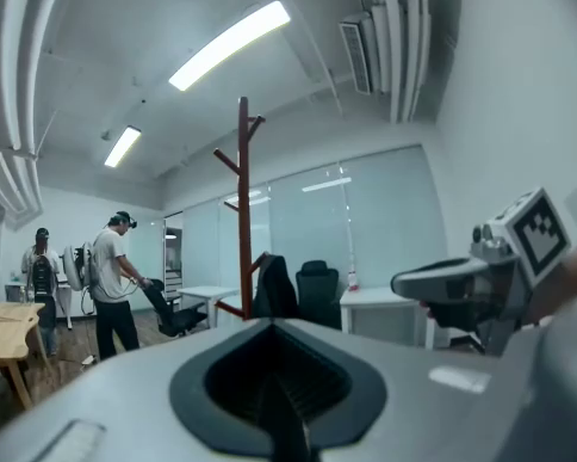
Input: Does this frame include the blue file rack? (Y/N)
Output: N.
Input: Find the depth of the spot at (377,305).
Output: 1.44 m.
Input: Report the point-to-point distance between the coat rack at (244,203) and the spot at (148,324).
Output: 3.93 m.
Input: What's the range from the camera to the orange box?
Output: Can't see any orange box.
